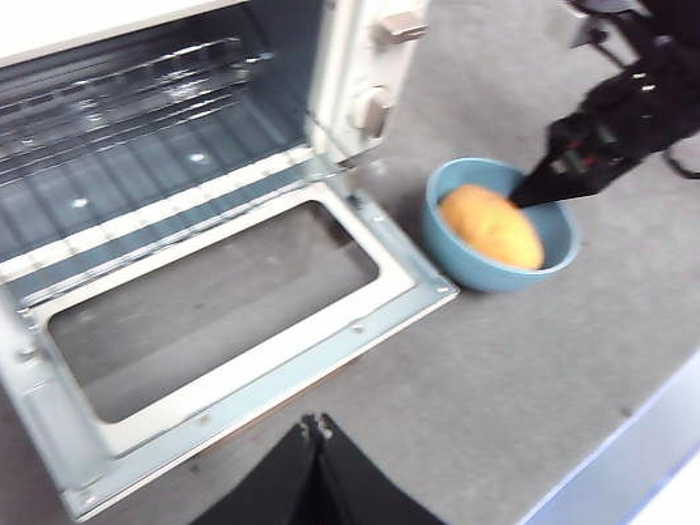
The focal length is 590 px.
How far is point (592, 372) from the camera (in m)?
0.46
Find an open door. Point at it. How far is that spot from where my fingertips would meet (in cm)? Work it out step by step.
Where the fingertips would meet: at (320, 456), depth ≈ 12.3 cm
Open door: at (397, 294), depth ≈ 42.7 cm
Forward = object depth - fingertip depth = 42.7 - 12.3 = 30.4 cm
Right of the fingertips ≈ 5.8 cm
Down from the fingertips ≈ -4.4 cm
Straight-line distance = √(forward² + right² + down²) = √(30.4² + 5.8² + (-4.4)²) = 31.3 cm
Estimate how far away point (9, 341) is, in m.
0.36
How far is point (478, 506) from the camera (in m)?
0.40
